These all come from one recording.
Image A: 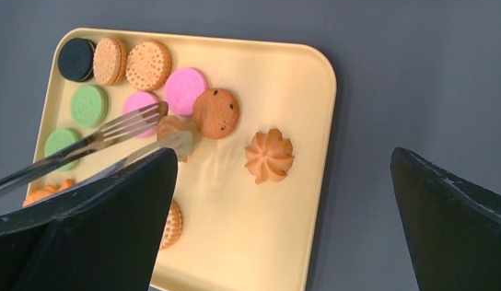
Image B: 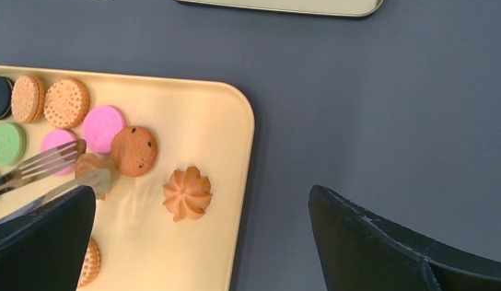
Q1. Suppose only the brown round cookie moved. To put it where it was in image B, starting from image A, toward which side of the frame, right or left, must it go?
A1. Left.

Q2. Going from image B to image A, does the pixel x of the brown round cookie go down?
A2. No.

